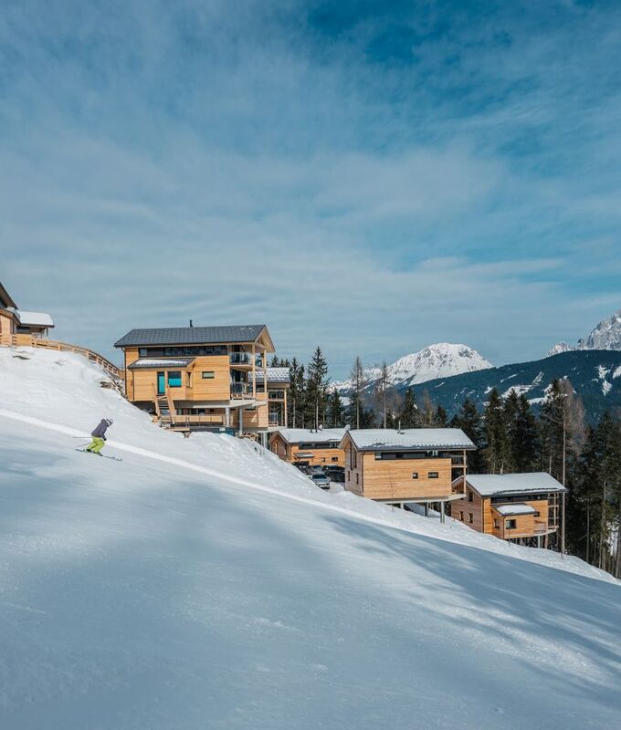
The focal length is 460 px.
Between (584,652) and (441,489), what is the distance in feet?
100

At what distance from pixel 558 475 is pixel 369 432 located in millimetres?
27433

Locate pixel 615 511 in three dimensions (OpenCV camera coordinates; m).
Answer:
(28.18, 13.56, 42.97)

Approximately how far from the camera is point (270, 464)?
2436 centimetres

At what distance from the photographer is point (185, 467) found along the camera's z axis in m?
16.5

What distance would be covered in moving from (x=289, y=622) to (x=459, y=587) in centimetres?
381

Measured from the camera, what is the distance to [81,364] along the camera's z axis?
96.6 ft

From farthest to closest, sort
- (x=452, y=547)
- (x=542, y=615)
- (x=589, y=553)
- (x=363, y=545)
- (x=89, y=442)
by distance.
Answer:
(x=589, y=553)
(x=89, y=442)
(x=452, y=547)
(x=363, y=545)
(x=542, y=615)

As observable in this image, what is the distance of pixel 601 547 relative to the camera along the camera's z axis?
138ft

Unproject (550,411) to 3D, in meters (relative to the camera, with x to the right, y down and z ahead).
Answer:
(25.87, 4.98, 50.12)

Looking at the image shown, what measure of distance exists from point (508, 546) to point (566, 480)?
91.3 ft

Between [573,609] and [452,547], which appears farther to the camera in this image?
[452,547]

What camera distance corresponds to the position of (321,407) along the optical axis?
73250 millimetres

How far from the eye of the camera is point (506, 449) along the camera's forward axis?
2110 inches

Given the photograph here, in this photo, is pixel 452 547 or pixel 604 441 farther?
pixel 604 441

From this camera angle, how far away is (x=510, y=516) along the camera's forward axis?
125 ft

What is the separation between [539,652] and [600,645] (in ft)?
4.91

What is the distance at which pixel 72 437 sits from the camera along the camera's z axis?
16.9 metres

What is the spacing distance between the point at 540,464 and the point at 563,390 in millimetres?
9973

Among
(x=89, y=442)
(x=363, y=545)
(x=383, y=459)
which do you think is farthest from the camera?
(x=383, y=459)

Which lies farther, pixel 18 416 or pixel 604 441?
pixel 604 441

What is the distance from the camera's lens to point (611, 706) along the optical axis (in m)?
3.59

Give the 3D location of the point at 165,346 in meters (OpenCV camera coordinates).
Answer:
(-11.42, -1.48, 36.66)
